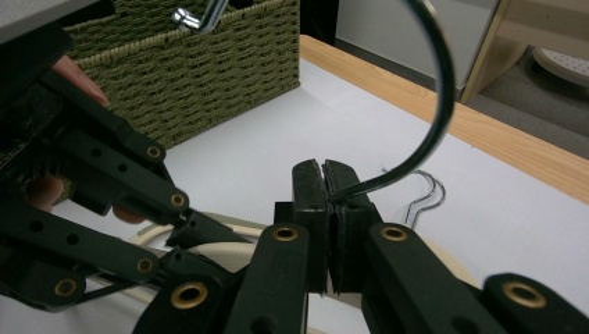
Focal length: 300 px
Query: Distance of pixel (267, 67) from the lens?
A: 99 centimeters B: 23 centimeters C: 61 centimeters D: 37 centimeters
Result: D: 37 centimeters
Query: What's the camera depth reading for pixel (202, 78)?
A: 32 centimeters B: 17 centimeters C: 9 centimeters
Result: A: 32 centimeters
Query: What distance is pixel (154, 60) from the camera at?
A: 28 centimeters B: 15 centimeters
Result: A: 28 centimeters
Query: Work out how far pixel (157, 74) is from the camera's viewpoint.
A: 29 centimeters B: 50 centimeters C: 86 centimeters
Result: A: 29 centimeters
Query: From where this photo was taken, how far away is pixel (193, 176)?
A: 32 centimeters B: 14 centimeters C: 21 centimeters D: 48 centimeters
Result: A: 32 centimeters
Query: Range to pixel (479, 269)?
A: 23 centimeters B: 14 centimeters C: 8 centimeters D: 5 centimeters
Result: A: 23 centimeters
